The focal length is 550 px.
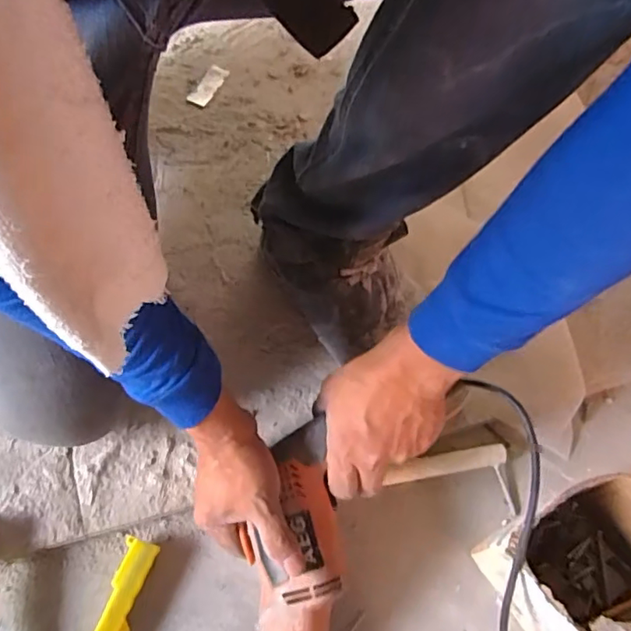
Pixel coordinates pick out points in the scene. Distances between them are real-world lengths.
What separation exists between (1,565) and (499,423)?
0.504 metres

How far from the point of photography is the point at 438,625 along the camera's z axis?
48.2cm

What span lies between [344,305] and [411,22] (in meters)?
0.259

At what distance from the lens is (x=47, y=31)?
0.181 meters

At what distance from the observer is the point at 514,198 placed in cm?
35.1

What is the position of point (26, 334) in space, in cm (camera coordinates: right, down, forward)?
(-21.4, 1.5, 38.9)

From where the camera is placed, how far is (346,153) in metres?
0.430

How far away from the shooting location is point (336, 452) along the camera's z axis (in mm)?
435

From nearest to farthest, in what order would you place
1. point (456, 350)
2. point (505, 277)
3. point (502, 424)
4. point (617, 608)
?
point (505, 277), point (456, 350), point (617, 608), point (502, 424)

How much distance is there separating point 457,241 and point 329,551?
0.405 meters

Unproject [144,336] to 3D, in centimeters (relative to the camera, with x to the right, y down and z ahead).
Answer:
(-11.8, 1.6, 36.9)

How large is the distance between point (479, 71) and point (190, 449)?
0.389 metres

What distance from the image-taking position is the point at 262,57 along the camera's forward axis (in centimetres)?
84.4

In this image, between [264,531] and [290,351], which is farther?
[290,351]

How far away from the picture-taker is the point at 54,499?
1.572ft

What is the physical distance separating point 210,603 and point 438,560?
8.49 inches

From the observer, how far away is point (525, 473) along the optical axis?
1.834 ft

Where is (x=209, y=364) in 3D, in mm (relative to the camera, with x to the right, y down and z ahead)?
(-82, 39, 412)

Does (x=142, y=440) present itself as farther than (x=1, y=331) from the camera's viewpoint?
Yes

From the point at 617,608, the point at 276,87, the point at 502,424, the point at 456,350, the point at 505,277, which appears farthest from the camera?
the point at 276,87

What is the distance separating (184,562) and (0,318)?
0.271m

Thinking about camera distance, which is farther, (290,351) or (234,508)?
(290,351)

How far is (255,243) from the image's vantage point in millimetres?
664
